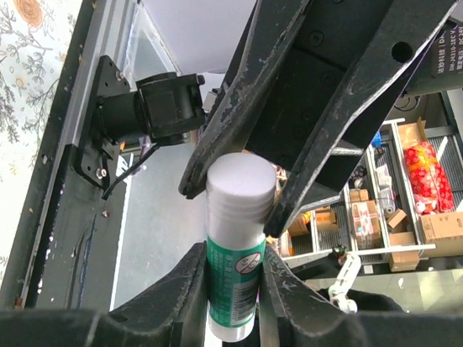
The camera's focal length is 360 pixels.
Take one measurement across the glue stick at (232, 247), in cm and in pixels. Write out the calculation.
Physical size ≈ 1.8 cm
Edge pixels: (207, 247), (264, 247)
Apparent size = 264 − 207 = 57 px
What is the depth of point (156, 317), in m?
0.074
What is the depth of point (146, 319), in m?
0.072
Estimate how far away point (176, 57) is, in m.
0.801
